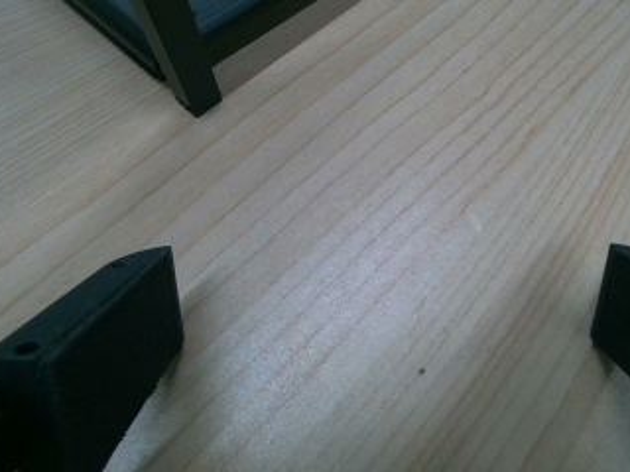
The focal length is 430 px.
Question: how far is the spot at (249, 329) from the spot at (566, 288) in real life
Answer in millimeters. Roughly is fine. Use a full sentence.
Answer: Measured point to point, the spot at (566, 288) and the spot at (249, 329) are 68 mm apart.

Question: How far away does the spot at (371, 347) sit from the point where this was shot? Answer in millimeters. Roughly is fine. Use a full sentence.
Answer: From the look of it, the spot at (371, 347) is 86 mm from the camera.

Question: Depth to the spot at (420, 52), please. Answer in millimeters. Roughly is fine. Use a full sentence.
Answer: Along the camera's viewing axis, the spot at (420, 52) is 124 mm out.

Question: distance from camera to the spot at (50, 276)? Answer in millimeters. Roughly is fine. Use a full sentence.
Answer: The spot at (50, 276) is at a depth of 98 mm.

